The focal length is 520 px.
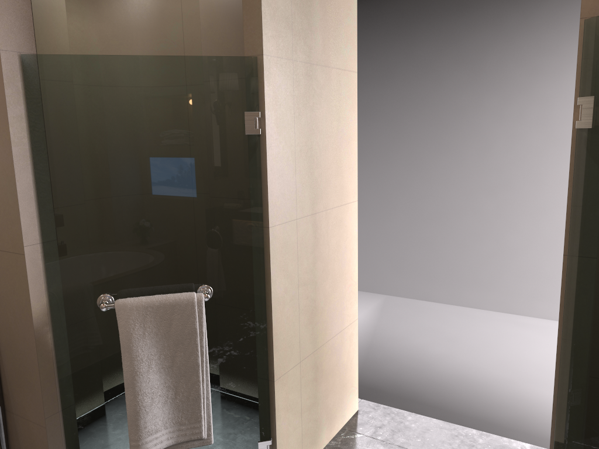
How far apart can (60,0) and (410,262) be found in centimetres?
334

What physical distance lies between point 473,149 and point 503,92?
0.49 meters

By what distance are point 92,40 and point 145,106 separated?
90.4 inches

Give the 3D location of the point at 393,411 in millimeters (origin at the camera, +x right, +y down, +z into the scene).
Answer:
(513, 1022, 2837)

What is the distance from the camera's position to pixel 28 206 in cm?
175

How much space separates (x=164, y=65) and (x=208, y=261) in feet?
6.62

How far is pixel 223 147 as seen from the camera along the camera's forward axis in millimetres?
5280

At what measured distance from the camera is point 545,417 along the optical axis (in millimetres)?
2756

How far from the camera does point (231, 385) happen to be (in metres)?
4.95

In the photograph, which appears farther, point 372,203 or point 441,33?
point 372,203

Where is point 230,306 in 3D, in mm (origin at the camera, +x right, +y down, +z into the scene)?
(-673, 799, 5082)

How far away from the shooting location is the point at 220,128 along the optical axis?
17.3 feet

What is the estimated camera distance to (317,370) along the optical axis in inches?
94.7

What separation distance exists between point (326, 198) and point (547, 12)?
262 centimetres

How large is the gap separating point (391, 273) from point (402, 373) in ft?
5.13

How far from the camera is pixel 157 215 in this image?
506 cm

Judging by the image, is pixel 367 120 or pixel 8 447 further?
pixel 367 120

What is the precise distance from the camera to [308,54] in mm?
2131

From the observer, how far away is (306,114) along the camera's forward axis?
2151mm

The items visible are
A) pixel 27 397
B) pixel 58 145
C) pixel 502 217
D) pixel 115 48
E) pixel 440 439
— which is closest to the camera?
pixel 27 397

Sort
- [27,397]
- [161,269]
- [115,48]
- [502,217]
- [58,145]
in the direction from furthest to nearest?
1. [161,269]
2. [58,145]
3. [502,217]
4. [115,48]
5. [27,397]

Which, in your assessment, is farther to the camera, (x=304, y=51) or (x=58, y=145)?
(x=58, y=145)

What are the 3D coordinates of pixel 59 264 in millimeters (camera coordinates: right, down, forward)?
(-1856, 310, 4010)
